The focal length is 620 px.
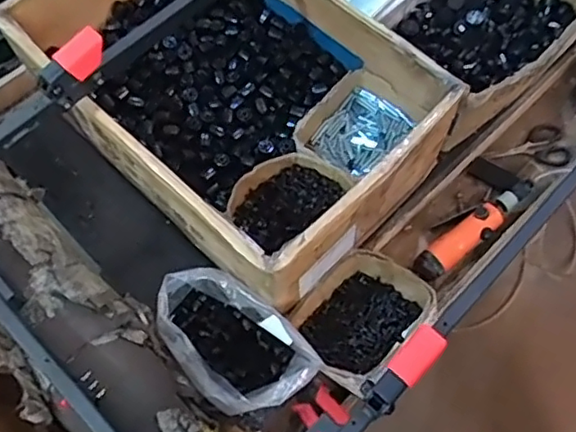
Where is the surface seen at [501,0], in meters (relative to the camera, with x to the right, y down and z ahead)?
(0.346, -0.350, 0.997)

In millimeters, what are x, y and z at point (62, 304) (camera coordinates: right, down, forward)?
(-225, 89, 624)

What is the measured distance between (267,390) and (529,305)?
3.255 feet

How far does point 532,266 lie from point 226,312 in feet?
3.089

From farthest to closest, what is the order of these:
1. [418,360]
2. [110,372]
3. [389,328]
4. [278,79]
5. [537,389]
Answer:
[537,389] → [278,79] → [389,328] → [110,372] → [418,360]

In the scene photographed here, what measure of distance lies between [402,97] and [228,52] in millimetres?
272

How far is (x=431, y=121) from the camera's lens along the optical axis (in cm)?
73.8

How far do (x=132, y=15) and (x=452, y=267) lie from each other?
1.986 feet

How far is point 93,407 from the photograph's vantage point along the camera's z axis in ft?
1.809

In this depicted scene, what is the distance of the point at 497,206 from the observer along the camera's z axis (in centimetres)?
85.6

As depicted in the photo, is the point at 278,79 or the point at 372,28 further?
the point at 278,79

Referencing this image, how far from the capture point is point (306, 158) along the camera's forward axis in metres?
0.817

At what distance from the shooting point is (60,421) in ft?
1.954

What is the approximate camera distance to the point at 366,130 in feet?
2.882

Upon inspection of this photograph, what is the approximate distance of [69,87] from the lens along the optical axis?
689 millimetres

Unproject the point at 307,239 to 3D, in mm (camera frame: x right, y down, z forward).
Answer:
(21, 25, 660)

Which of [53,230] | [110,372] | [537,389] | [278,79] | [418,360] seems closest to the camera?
[418,360]

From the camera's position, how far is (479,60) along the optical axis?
93.5 centimetres

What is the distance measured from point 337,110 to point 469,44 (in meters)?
0.238

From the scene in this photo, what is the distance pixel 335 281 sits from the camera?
81.2cm

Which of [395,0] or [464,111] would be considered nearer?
[464,111]

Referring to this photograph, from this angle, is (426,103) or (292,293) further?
(426,103)

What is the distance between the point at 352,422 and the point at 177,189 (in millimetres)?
313
